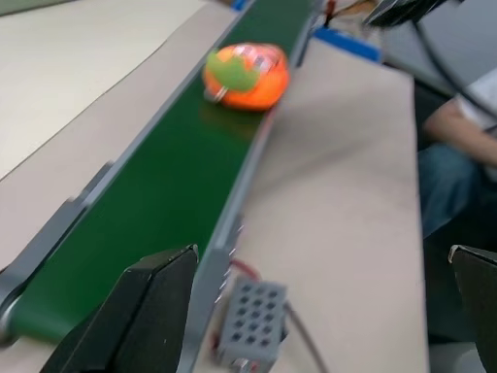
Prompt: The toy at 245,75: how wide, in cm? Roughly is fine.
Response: Best guess: 8 cm.

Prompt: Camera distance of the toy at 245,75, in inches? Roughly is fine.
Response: Somewhere near 14 in.

